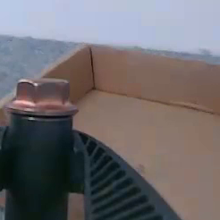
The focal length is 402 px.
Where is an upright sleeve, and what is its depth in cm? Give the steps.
Location: (36, 183)
Edges: (2, 171), (71, 175)
Apparent size = sqrt((71 - 2)^2 + (175 - 171)^2) = 69 px
Real size ≈ 2.0 cm
Depth = focal length * real size / apparent size = 402 * 2.0 / 69 = 11.7 cm
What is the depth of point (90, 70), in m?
0.365
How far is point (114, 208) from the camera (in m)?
0.088
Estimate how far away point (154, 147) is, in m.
0.288
